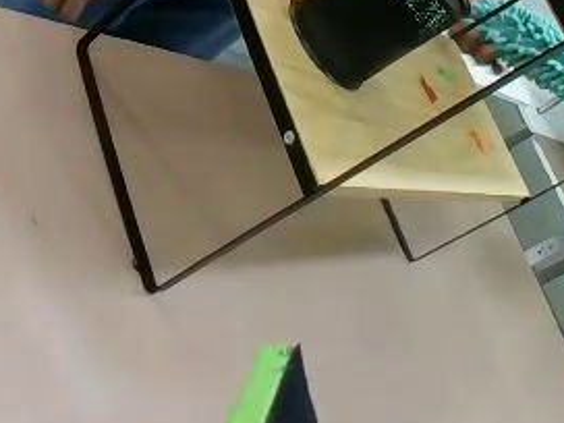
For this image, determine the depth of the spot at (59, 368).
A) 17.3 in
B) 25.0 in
A
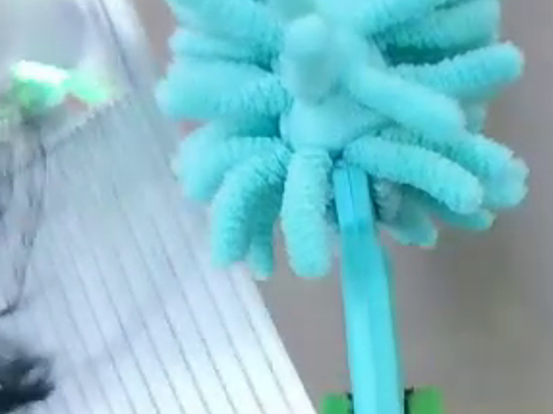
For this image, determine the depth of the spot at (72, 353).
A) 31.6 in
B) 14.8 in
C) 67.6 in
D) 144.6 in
A
